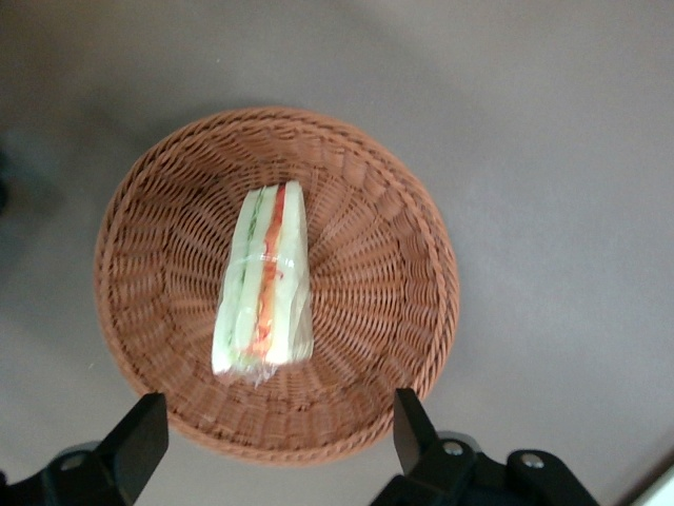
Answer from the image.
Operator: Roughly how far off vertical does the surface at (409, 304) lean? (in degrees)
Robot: 32°
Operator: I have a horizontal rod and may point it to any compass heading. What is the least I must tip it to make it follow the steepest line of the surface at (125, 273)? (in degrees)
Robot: 61°
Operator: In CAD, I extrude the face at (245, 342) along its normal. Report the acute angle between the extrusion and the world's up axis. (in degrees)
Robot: 42°
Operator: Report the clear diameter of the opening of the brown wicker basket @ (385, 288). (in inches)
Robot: 10.6 inches
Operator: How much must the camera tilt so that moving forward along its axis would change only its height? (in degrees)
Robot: 11°
